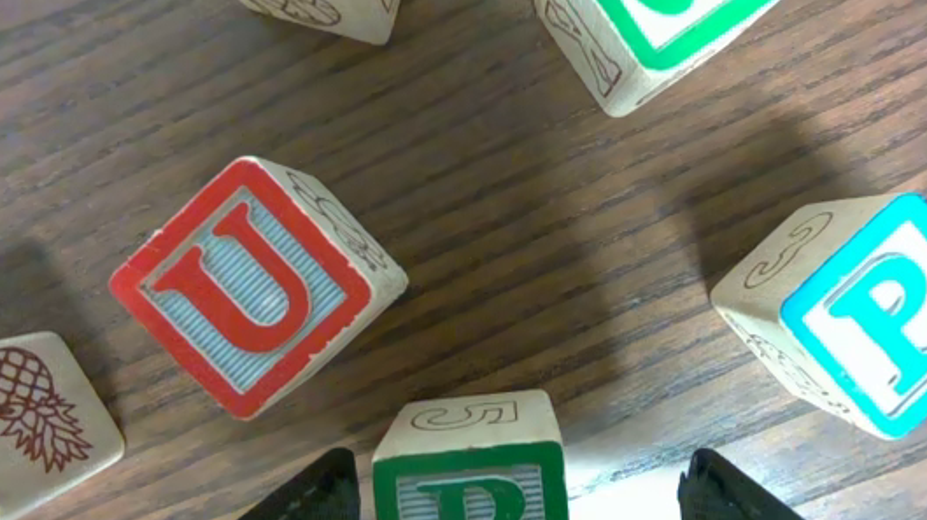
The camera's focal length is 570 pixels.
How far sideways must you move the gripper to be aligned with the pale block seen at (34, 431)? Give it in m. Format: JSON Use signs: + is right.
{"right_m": -0.082}
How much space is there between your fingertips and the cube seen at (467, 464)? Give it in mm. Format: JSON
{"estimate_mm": 12}
